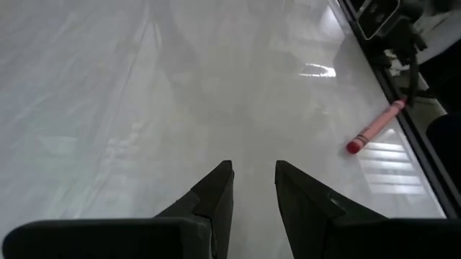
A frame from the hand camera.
The distance from the camera to the pink crayon is 17 centimetres.
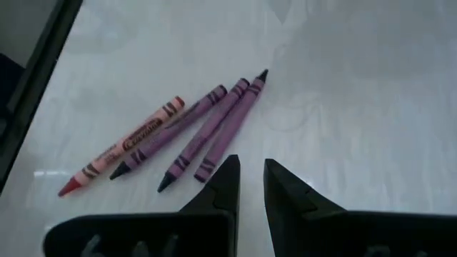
The distance from the camera to the thin purple wax crayon at (232, 124) is 17 centimetres.
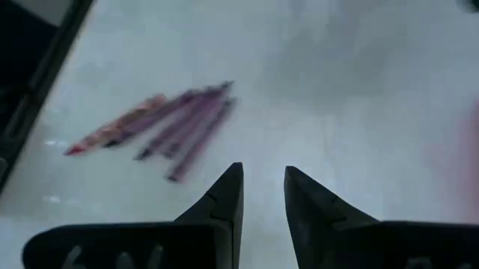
The distance from the camera to the purple crayon at (180, 169) is 24 centimetres.
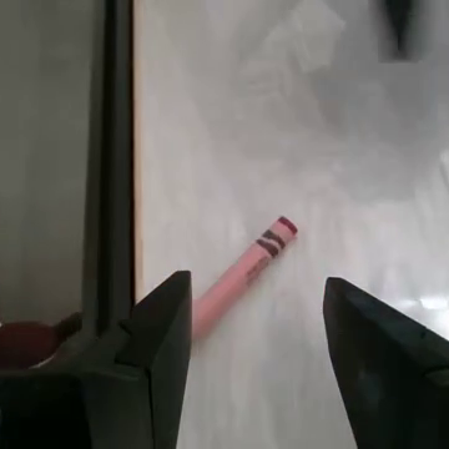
The distance from the camera to the pink crayon is 16 centimetres.
